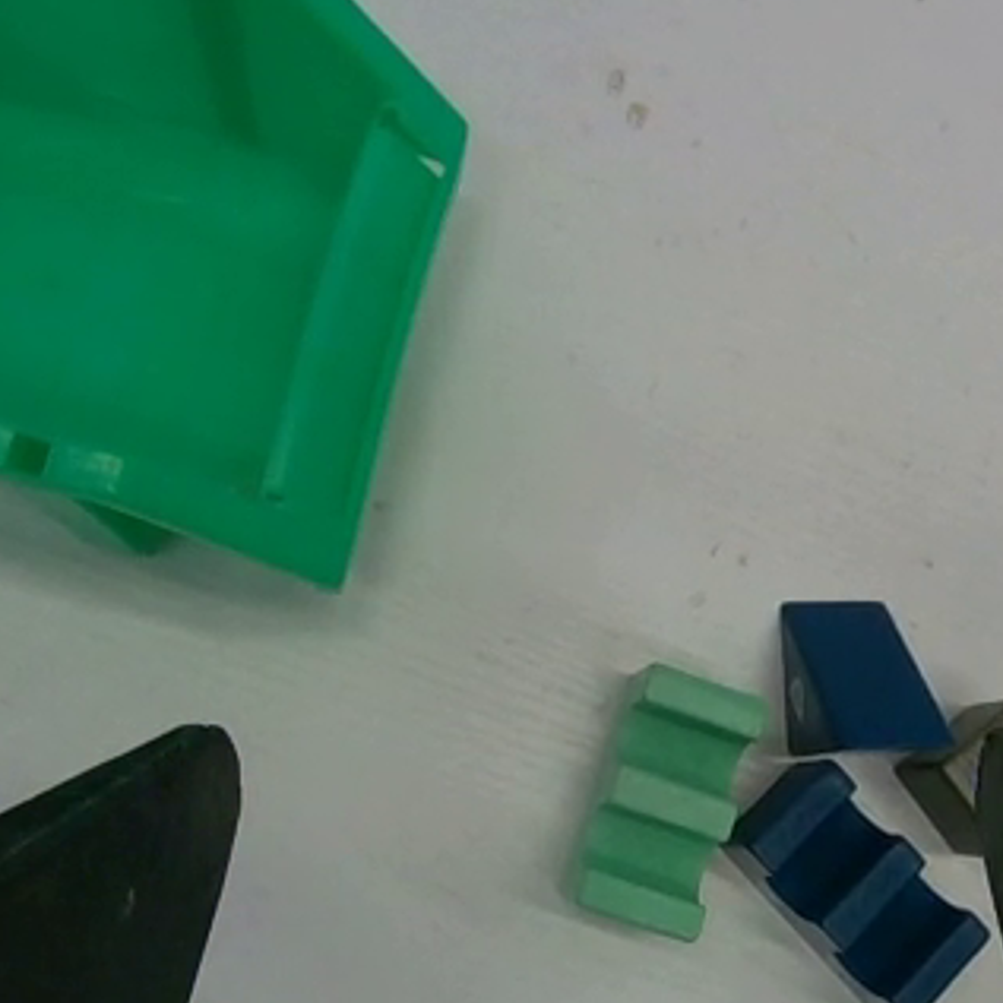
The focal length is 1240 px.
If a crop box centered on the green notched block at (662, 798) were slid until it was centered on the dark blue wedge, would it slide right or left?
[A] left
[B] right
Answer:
[B]
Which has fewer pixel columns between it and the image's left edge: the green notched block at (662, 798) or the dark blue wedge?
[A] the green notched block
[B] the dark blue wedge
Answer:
[A]
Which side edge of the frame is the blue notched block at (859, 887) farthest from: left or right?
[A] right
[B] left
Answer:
[B]
